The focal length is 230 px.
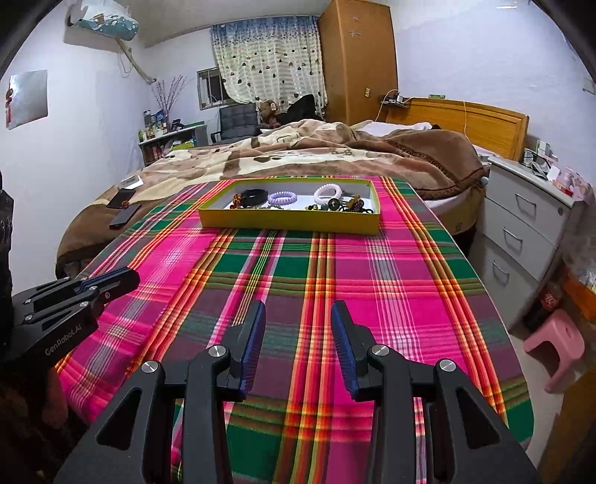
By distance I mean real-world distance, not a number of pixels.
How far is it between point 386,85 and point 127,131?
2674 mm

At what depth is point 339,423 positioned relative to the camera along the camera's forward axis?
11.8cm

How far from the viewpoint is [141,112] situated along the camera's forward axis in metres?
1.898

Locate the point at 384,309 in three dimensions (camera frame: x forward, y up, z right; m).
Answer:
(0.200, -0.056, 0.083)

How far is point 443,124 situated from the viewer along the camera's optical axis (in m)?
1.170

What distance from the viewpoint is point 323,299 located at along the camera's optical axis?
0.717ft

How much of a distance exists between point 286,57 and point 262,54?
11.41 inches

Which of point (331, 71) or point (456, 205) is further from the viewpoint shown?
point (331, 71)

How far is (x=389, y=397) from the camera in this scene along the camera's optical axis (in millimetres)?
54

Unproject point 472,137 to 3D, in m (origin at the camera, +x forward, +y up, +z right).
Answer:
(0.933, 0.669, 1.048)

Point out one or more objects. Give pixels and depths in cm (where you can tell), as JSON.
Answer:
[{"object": "white coil hair tie", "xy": [328, 193]}, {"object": "pink stool", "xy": [559, 346]}, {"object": "shallow yellow box", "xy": [287, 222], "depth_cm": 32.5}, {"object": "purple coil hair tie", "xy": [282, 197]}]

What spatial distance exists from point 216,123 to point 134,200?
2.176 m

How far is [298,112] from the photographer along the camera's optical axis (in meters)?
2.315

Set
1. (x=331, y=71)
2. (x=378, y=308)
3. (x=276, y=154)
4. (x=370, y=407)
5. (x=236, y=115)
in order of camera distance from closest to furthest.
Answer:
(x=370, y=407)
(x=378, y=308)
(x=276, y=154)
(x=331, y=71)
(x=236, y=115)

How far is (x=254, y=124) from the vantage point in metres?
2.355

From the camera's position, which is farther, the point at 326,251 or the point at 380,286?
the point at 326,251

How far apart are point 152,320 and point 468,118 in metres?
1.655

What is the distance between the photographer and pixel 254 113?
90.23 inches
